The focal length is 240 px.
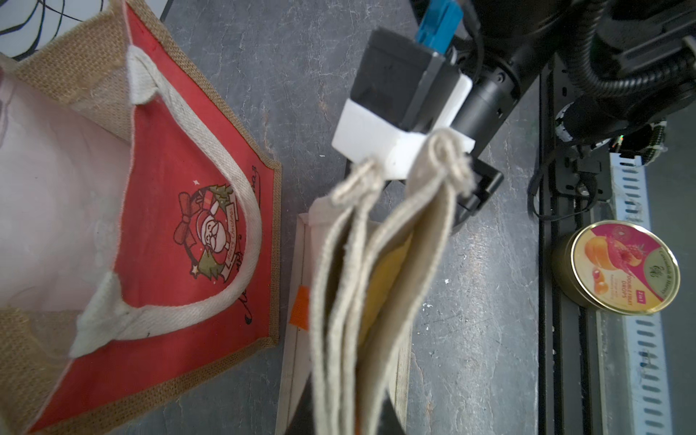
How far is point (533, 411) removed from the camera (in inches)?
11.15

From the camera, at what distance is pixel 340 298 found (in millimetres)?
68

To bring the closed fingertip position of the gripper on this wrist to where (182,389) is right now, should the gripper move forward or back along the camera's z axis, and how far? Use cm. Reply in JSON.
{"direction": "forward", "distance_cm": 8.7}

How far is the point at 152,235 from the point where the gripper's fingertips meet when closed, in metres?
0.165

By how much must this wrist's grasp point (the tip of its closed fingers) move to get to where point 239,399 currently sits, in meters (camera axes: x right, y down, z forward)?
(-0.137, 0.166, 0.217)

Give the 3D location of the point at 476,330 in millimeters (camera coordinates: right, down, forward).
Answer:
(167, 132, 309)

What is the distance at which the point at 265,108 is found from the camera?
42.0 centimetres

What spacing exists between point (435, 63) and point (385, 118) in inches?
0.90

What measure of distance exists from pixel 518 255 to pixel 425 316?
0.148 m

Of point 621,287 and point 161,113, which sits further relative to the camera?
point 621,287

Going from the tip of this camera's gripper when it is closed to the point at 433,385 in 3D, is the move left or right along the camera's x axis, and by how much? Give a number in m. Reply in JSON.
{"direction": "right", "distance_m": 0.108}

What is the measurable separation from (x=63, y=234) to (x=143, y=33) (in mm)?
186

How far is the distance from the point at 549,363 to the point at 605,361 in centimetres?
6.0

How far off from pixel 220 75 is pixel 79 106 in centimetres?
31.0

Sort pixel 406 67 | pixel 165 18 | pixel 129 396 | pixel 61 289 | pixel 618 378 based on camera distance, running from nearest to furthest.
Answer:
pixel 406 67
pixel 129 396
pixel 61 289
pixel 618 378
pixel 165 18

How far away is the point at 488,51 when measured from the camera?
15.6cm

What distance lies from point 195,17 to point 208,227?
1.593 feet

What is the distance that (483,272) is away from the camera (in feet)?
1.070

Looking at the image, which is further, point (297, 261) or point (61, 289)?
point (297, 261)

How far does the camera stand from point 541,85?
386 millimetres

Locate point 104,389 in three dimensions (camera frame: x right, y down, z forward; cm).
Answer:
(-13.2, 8.7, 13.3)

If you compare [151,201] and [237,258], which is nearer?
[151,201]

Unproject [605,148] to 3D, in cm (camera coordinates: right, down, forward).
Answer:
(36.5, -9.4, 34.0)

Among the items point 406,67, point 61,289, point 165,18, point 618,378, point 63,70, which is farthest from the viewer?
point 165,18

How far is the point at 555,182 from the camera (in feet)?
1.106

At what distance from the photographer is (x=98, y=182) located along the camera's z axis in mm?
256

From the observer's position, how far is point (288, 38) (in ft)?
1.492
